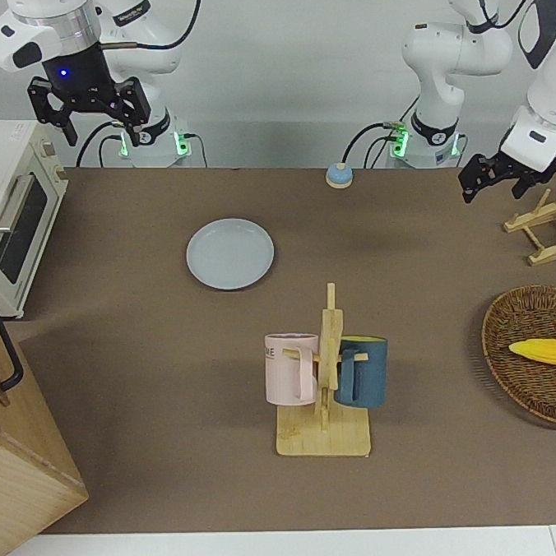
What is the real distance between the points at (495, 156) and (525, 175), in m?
0.06
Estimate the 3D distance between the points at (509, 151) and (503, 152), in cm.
8.2
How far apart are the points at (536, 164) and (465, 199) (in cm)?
18.6
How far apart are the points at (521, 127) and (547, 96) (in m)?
0.05
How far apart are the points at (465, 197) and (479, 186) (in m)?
0.04
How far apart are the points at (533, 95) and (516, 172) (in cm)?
15.3
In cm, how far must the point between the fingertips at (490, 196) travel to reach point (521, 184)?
5.2
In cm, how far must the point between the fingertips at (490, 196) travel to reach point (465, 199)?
5.5
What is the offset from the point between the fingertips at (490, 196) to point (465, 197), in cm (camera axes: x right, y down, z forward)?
-5.1, 0.5, -2.6
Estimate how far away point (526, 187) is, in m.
0.84
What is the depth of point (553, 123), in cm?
65.8
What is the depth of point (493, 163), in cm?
77.2
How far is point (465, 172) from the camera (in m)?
0.80
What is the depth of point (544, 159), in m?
0.66
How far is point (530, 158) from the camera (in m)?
0.66
